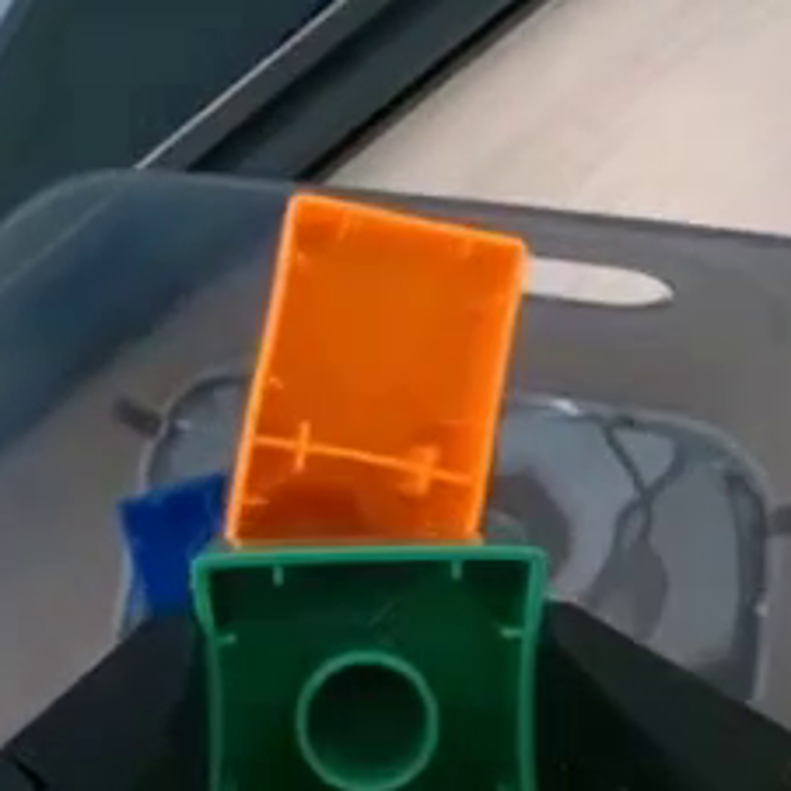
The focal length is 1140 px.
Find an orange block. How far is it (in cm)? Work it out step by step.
Location: (379, 383)
Edge pixels: (258, 365), (502, 409)
Size in the image = sqrt((502 - 258)^2 + (409 - 365)^2) = 248 px
True size: about 2.4 cm
Depth = focal length * true size / size in the image = 1140 * 2.4 / 248 = 11.0 cm
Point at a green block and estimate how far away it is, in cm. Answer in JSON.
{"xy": [372, 722], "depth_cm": 9.9}
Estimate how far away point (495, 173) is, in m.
0.221
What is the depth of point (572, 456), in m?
0.212
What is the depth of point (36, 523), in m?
0.221
